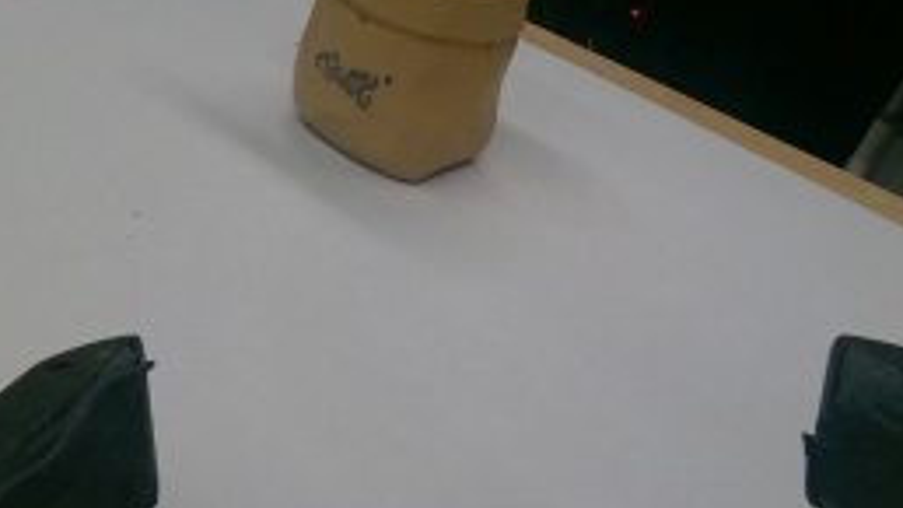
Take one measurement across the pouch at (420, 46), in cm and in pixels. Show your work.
Real size ≈ 7.7 cm
Opposite edges: (308, 19), (505, 68)
Size in pixels = √((505 − 308)² + (68 − 19)²) = 203 px
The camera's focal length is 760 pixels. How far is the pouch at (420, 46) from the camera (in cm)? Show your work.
Distance = focal length × real size ÷ size in pixels = 760 × 7.7 ÷ 203 = 28.8 cm
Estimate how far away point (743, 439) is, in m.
0.22
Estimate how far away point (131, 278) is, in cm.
22.1
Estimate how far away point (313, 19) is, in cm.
29.1
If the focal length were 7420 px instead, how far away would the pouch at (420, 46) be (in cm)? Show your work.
Distance = focal length × real size ÷ size in pixels = 7420 × 7.7 ÷ 203 = 281.4 cm
